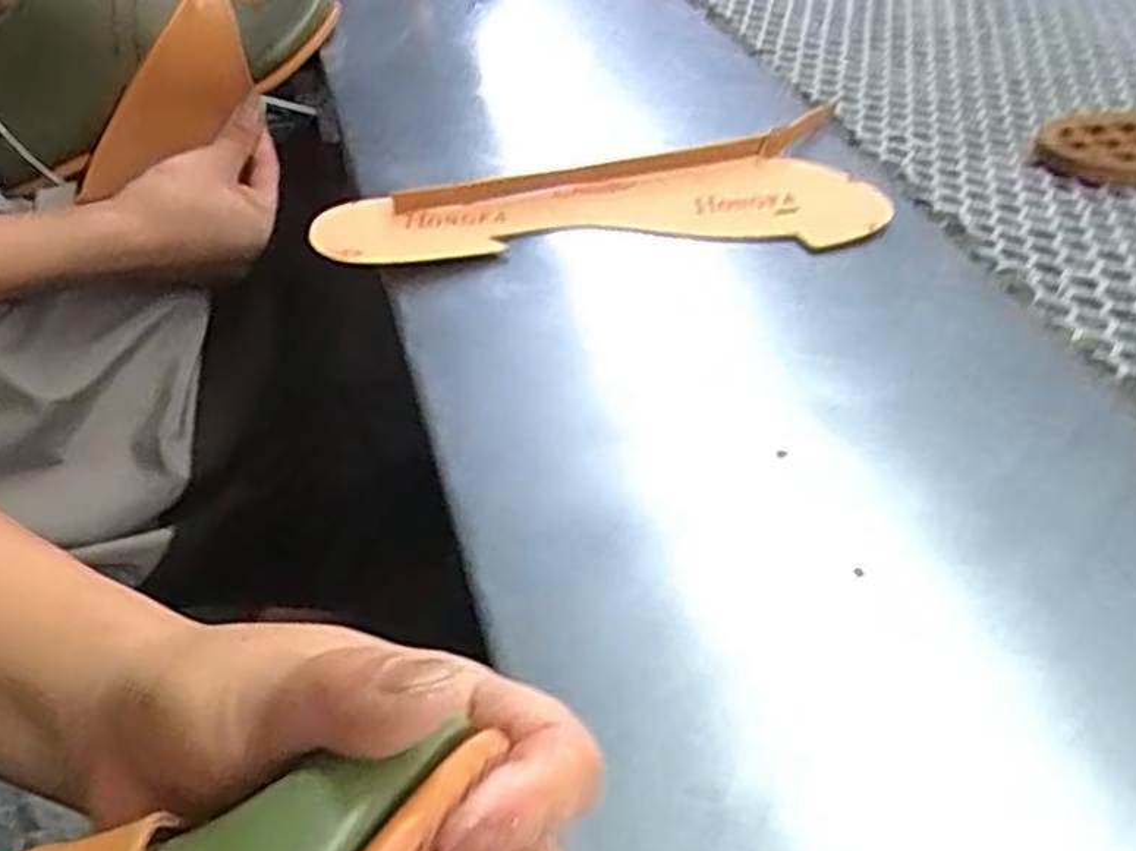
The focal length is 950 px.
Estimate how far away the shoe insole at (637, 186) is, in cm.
41.2
